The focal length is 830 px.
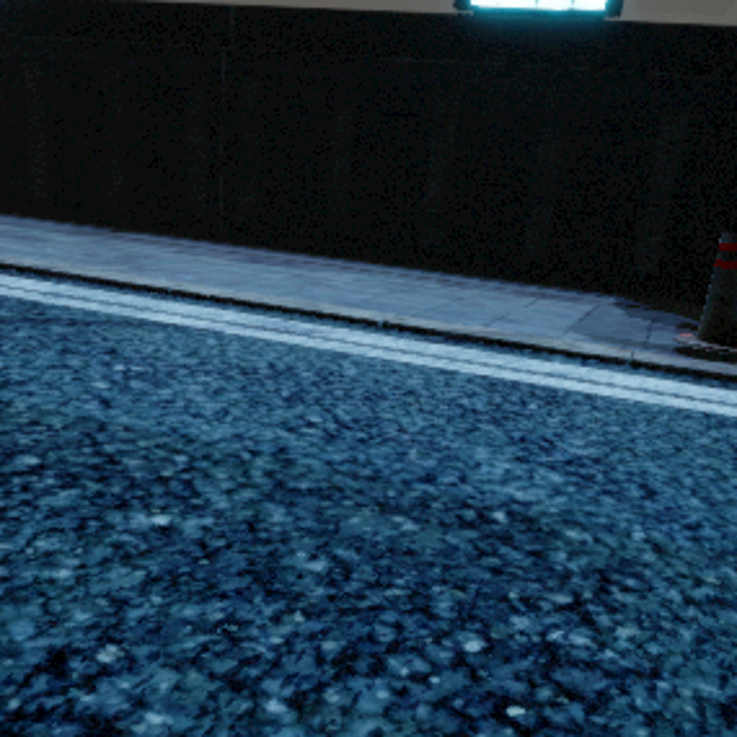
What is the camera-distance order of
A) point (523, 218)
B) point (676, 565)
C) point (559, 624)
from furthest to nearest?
point (523, 218), point (676, 565), point (559, 624)

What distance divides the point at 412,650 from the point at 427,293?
15.6 ft

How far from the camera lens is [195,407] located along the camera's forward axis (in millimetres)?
2466

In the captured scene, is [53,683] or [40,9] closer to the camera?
[53,683]

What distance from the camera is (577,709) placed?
1.09 metres

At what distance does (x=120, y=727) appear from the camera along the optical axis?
971mm

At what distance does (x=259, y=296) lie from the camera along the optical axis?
15.6 feet

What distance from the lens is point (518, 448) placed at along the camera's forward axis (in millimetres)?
2345

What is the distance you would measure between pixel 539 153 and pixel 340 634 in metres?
6.43

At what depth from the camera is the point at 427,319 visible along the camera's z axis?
4673mm

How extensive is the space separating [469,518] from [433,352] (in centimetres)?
195

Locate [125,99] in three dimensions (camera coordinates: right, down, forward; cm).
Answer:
(-226, -241, 844)

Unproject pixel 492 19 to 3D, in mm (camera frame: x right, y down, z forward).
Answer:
(1015, -2711, 7288)

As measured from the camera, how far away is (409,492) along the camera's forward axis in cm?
191

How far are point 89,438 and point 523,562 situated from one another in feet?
3.76

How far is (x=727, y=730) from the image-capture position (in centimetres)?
106

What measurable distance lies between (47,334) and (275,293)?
77.2 inches

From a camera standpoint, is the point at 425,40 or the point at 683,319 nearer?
the point at 683,319

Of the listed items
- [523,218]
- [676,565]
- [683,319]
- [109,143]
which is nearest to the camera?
[676,565]

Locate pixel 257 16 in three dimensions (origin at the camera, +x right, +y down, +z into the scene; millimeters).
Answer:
(-959, -2974, 8011)

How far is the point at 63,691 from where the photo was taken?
1.04 m

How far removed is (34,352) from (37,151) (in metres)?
6.61

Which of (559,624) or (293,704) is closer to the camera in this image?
(293,704)
